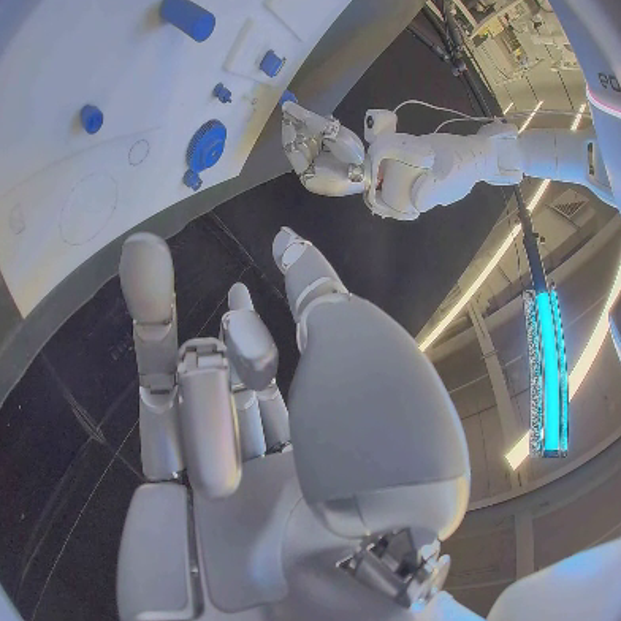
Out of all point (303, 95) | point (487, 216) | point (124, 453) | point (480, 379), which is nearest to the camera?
point (303, 95)

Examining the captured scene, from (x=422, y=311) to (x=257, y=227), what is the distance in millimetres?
1020

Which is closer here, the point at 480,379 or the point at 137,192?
the point at 137,192

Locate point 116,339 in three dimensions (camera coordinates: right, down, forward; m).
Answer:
(-0.627, 0.068, 0.516)

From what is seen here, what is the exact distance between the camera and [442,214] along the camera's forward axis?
1.019 meters

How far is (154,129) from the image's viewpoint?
139mm

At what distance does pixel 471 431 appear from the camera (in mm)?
2143

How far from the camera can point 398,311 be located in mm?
1204

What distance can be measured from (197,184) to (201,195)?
89mm

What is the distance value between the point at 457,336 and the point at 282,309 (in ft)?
10.095

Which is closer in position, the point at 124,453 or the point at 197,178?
the point at 197,178

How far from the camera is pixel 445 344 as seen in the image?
2.924 metres

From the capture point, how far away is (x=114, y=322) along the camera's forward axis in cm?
51.9

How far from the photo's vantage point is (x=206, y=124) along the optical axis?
0.659 ft

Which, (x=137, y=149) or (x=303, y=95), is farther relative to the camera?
(x=303, y=95)

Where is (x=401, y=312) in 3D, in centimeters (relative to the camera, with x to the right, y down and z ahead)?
(54.2, 0.8, 120.9)

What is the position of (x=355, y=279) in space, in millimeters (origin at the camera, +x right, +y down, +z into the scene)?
(234, -129, 1094)

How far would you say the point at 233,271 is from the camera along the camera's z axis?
2.820 feet

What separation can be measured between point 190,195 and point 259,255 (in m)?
0.663

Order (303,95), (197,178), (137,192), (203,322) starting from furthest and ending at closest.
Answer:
(203,322), (303,95), (197,178), (137,192)

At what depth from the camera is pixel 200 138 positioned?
0.655 ft

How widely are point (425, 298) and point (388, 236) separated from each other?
1.355 feet

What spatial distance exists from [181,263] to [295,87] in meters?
0.635
